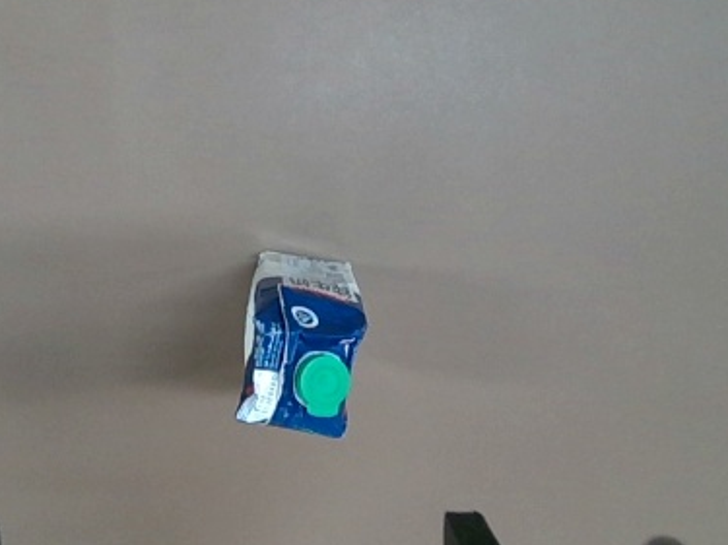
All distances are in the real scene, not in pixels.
The Euclidean distance from the point at (8, 439) to the point at (39, 435) measures 27 millimetres.
Of the point at (255, 373) and the point at (319, 20), the one sitting further away is the point at (319, 20).
Along the camera's viewing axis, the point at (424, 146) is 613 millimetres out.
